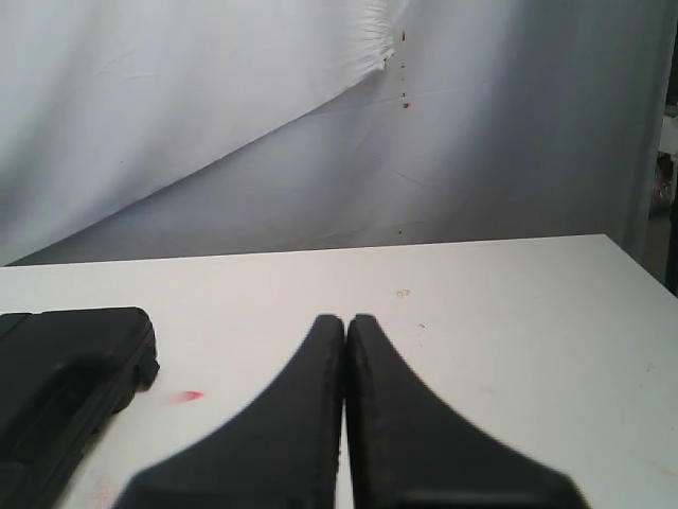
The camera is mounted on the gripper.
Comparing how far the point at (511, 190) and the case seen at (63, 376) are from the camera, the farther is the point at (511, 190).
The camera depth at the point at (53, 440) is 36 cm.
Measured from the camera, the point at (192, 28) is 81 cm away.
As for the point at (177, 105) and the point at (19, 343), the farther away is the point at (177, 105).
The nearer to the camera, of the point at (327, 202) and the point at (549, 288), is the point at (549, 288).
